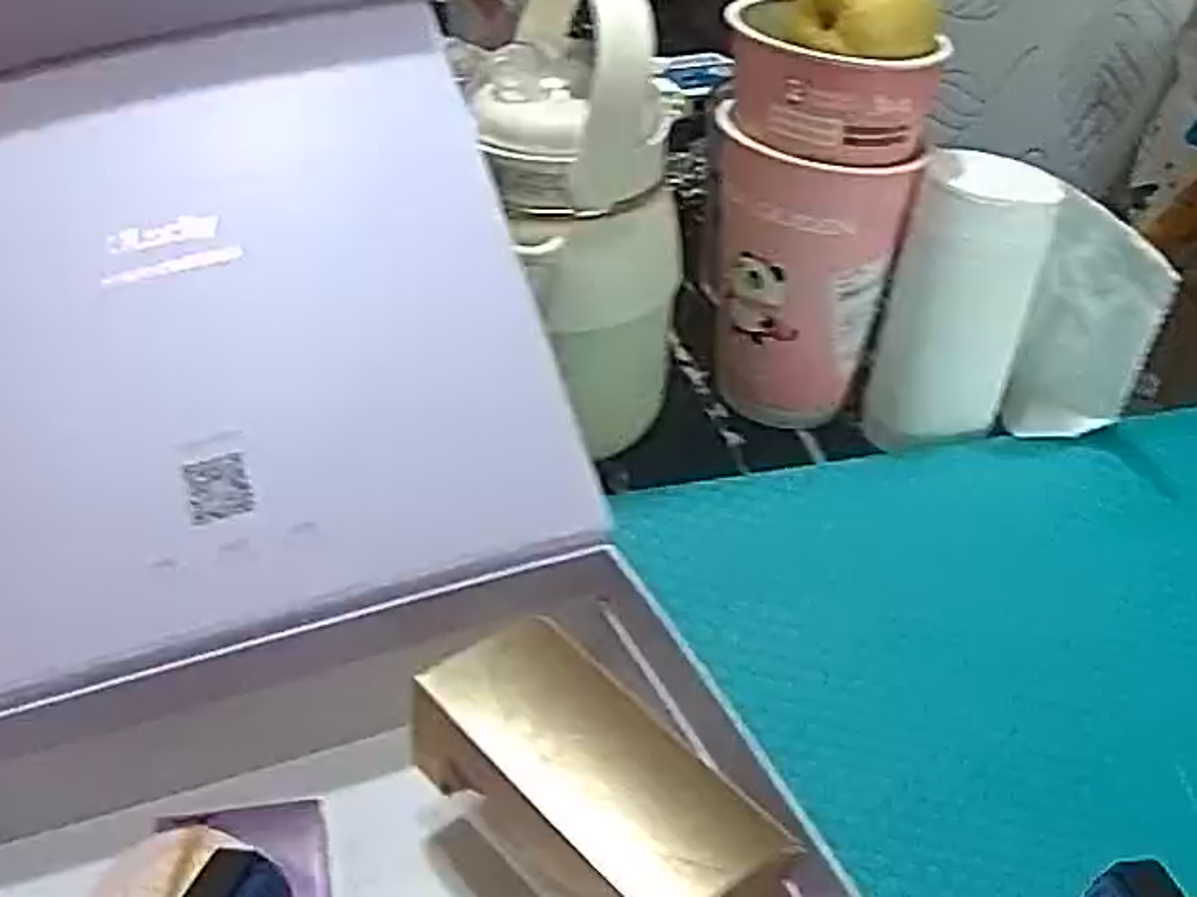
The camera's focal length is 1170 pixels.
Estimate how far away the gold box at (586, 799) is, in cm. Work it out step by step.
Physical span ~ 5.7 cm
Endpoints: (514, 877), (664, 718)
Span in pixels = sqrt((664 - 514)**2 + (877 - 718)**2) = 219 px
Depth = focal length * physical span / span in pixels = 1170 * 5.7 / 219 = 30.5 cm
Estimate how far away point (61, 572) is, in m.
0.298
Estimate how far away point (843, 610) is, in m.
0.416
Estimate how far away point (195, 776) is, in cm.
33.1
